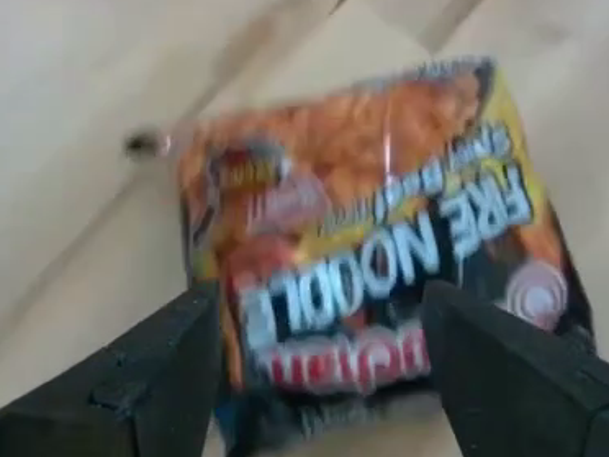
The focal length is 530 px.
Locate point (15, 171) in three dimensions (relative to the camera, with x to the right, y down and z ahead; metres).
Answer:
(-0.106, -0.021, 0.188)

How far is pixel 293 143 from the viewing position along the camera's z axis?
0.164m

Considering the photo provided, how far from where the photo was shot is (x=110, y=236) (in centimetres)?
18.7

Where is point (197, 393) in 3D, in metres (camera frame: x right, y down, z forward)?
(-0.017, 0.026, 0.083)

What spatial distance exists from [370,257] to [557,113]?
0.369ft

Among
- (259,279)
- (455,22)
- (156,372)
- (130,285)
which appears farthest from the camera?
(455,22)

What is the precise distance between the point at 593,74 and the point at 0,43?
0.779ft

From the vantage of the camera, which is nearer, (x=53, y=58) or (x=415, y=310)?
(x=415, y=310)

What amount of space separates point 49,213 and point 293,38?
0.115 metres

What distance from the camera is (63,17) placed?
20.1cm

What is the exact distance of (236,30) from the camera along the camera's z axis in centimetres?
20.8

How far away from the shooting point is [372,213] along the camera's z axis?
162mm

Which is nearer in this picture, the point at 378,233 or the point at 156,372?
the point at 156,372

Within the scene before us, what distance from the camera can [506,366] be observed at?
2.97 inches

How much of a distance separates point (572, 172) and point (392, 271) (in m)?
0.099

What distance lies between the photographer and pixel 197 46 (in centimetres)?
20.5

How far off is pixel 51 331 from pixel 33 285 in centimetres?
1.7

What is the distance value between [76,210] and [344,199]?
0.098 meters

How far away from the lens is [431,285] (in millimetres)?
105

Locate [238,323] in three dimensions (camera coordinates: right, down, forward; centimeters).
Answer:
(-1.9, 2.7, 15.3)

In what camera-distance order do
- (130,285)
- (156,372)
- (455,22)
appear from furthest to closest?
(455,22), (130,285), (156,372)

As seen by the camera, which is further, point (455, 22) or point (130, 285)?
point (455, 22)

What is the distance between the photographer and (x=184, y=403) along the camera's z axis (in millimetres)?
77
